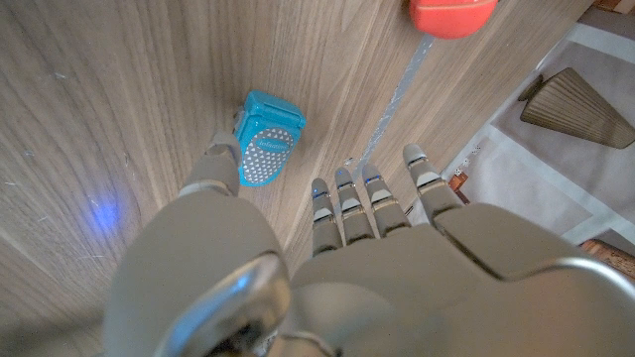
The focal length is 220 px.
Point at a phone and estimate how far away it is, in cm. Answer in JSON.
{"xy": [266, 152], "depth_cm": 18.8}
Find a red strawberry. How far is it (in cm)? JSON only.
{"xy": [451, 15], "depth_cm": 15.8}
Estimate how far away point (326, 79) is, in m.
0.198
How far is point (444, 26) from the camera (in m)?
0.165
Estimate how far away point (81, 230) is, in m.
0.202
